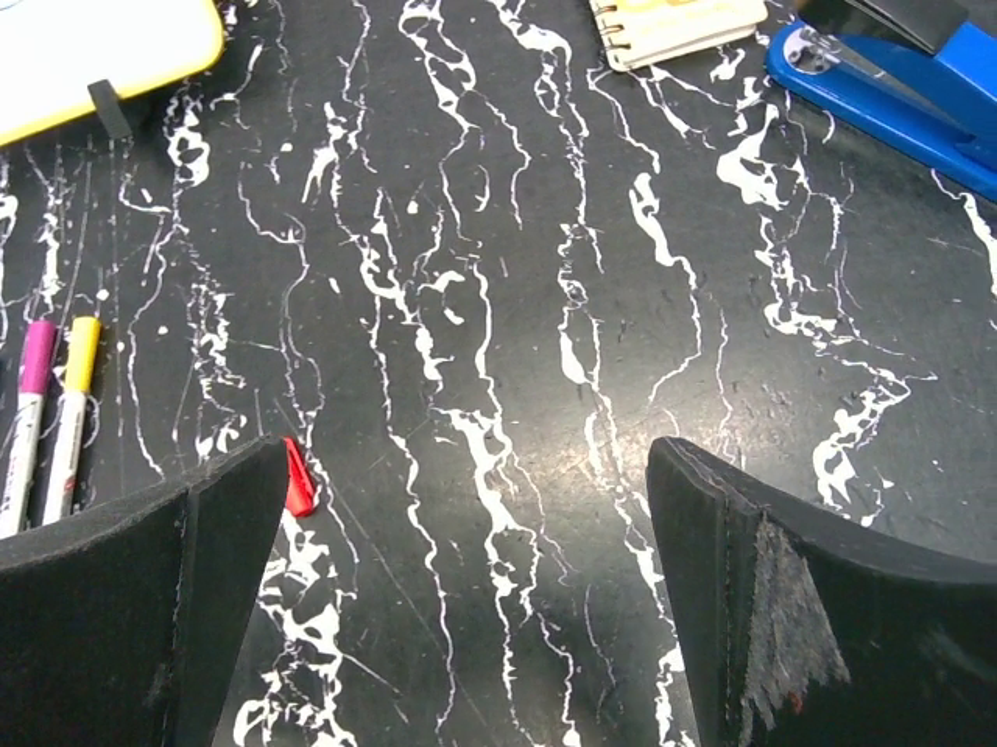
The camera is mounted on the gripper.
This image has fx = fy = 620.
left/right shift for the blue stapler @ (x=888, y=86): Right: 7.7 in.
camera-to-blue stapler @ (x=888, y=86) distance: 11.3 in.
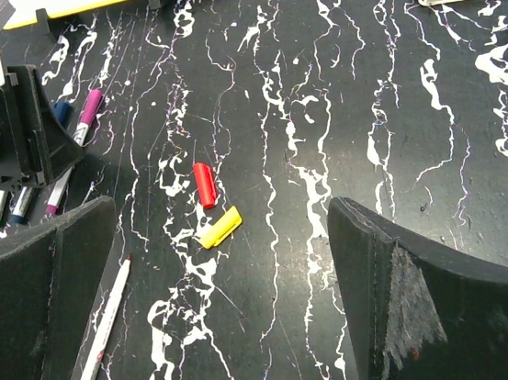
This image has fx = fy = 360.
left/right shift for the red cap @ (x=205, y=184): Left: 0.8 in.
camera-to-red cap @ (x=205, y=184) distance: 12.7 in.
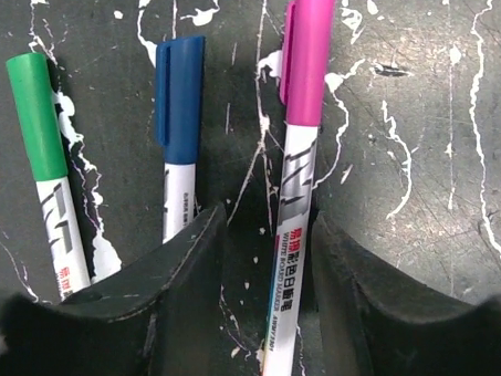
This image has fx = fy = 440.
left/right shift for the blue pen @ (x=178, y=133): Left: 1.1 in.
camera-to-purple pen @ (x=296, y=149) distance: 5.5 in.
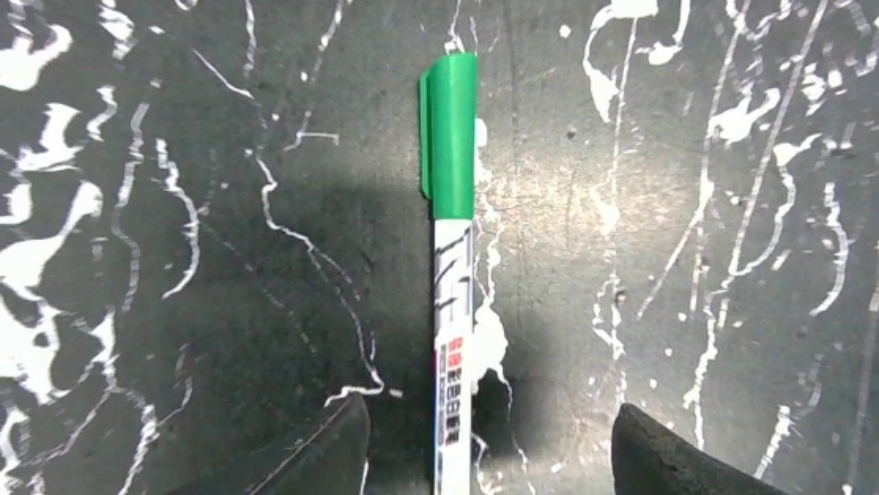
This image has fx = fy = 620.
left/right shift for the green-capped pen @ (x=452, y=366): Left: 0.4 in.
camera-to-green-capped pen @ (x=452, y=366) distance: 6.6 in.
